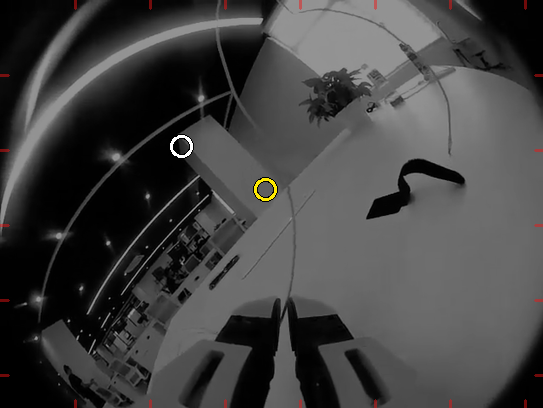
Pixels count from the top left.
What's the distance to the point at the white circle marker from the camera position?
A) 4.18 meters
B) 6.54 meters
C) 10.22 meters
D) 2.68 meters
D
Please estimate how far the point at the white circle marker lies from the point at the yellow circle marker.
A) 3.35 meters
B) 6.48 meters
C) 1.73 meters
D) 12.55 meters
C
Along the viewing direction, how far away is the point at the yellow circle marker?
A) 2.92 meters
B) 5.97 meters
A
